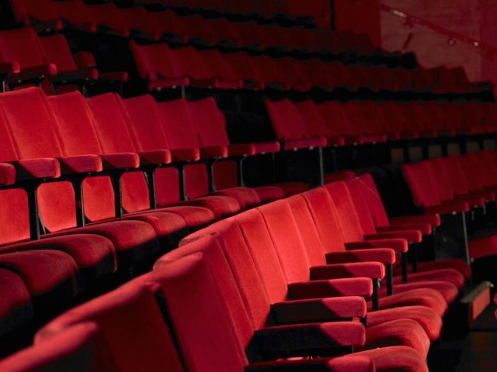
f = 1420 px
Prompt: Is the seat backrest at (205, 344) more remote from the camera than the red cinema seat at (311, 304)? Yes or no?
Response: No.

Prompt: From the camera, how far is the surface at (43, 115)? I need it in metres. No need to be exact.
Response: 5.4 m.

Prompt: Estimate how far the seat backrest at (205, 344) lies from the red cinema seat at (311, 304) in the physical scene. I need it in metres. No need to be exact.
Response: 1.3 m.

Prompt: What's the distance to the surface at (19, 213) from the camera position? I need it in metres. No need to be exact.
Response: 5.0 m.

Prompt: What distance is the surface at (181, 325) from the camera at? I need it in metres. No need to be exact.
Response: 2.9 m.

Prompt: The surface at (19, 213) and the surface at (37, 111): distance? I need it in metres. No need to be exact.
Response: 0.6 m.

